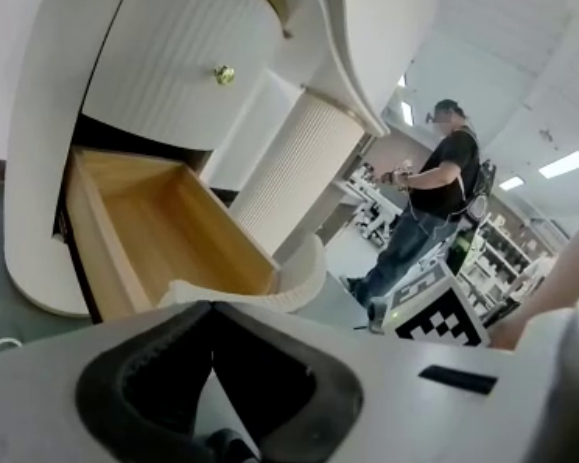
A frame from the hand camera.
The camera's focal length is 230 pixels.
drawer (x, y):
(162, 240)
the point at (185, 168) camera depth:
39.6 centimetres
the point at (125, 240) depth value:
30.4 centimetres
